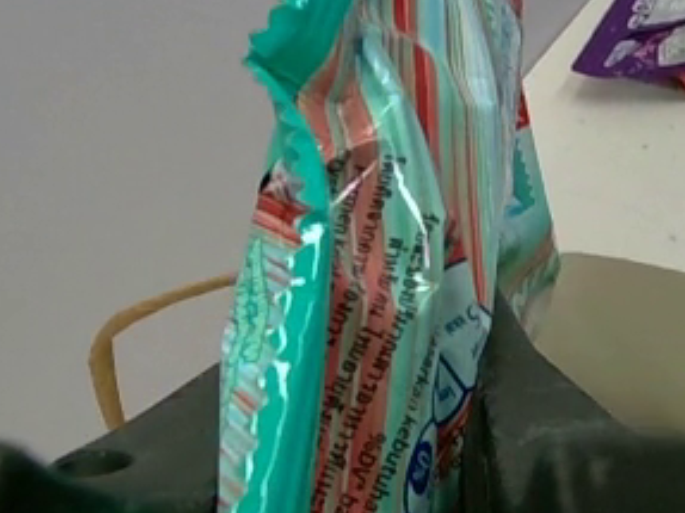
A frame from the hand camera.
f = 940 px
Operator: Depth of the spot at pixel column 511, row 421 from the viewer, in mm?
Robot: 87 mm.
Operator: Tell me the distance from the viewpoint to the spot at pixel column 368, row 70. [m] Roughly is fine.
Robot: 0.09 m.
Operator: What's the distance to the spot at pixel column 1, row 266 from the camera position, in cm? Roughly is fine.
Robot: 47 cm.
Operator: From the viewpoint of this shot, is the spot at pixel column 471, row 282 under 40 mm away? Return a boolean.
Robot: False
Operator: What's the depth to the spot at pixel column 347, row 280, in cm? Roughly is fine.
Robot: 8 cm.
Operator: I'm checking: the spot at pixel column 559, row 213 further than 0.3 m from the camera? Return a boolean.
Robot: True
